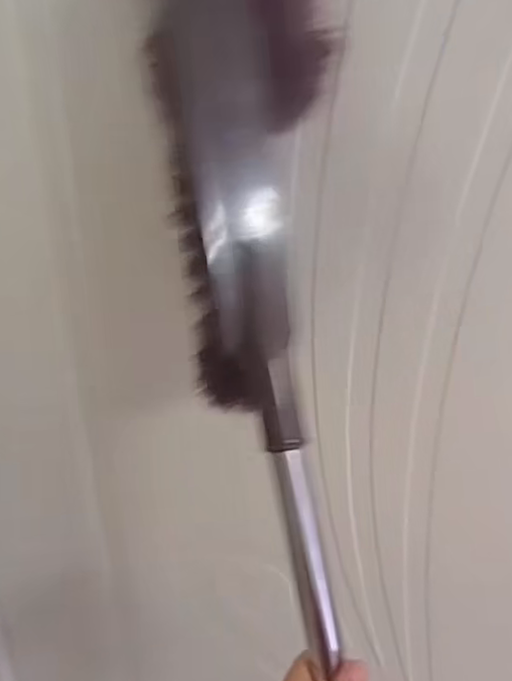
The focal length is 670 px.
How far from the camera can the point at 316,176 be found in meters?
0.46

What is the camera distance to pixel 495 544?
539mm

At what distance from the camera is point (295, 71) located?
1.430 feet

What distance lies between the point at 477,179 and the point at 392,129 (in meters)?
0.06

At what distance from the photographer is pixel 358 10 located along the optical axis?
1.354 ft

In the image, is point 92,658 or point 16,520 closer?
point 16,520

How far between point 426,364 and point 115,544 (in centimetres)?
38.6

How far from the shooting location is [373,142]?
0.44 metres

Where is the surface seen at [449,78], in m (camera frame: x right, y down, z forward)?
(0.120, -0.159, 0.410)

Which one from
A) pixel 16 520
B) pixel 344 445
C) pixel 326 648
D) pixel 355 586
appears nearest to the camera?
pixel 326 648

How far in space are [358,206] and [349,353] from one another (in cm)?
11.3

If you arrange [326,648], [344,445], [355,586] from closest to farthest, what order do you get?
[326,648] < [344,445] < [355,586]

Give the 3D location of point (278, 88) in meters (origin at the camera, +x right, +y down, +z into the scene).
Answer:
(0.016, -0.161, 0.441)

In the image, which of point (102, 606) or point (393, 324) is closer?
point (393, 324)

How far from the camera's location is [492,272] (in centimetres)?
44.9

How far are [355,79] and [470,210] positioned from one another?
0.366ft

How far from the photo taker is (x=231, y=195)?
36.8 centimetres

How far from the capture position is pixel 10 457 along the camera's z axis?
677 millimetres

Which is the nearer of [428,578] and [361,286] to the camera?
[361,286]

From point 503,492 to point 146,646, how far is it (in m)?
0.45

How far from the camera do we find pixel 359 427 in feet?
1.75

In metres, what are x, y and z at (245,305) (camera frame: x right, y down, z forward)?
(-0.004, -0.018, 0.367)

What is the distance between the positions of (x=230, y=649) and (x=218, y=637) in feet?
0.06
